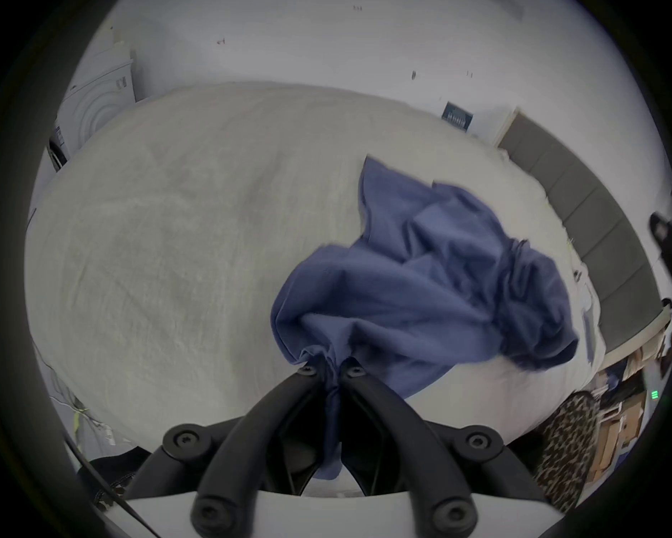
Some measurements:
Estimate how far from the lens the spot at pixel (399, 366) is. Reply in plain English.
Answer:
The depth is 14.1 centimetres.
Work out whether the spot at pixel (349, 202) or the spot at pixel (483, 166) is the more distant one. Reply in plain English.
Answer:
That's the spot at pixel (483, 166).
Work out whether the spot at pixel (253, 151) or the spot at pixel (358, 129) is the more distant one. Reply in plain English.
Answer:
The spot at pixel (358, 129) lies farther out.
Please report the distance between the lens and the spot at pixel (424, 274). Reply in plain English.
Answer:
Estimated at 17.9 centimetres.
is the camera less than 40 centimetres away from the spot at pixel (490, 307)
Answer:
yes
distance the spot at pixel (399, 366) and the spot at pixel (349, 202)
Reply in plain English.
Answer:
I'd say 17.6 centimetres.
